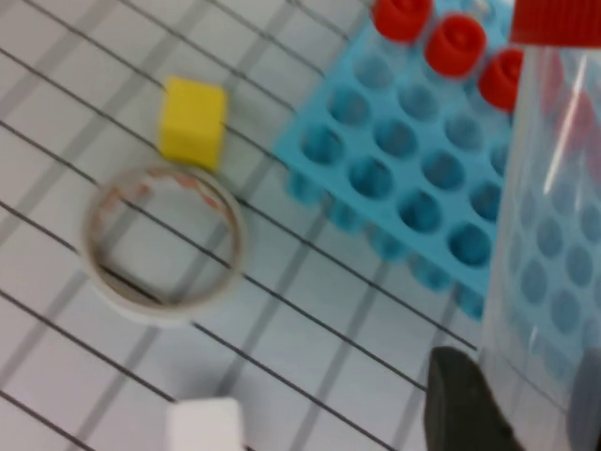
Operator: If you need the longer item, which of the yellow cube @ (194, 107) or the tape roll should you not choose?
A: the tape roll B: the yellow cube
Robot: B
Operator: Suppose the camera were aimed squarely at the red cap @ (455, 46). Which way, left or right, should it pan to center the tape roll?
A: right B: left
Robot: B
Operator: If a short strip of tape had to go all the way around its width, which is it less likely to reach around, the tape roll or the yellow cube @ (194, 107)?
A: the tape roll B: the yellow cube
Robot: A
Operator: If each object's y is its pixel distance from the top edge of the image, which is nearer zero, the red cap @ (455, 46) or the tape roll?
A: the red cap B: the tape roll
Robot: A
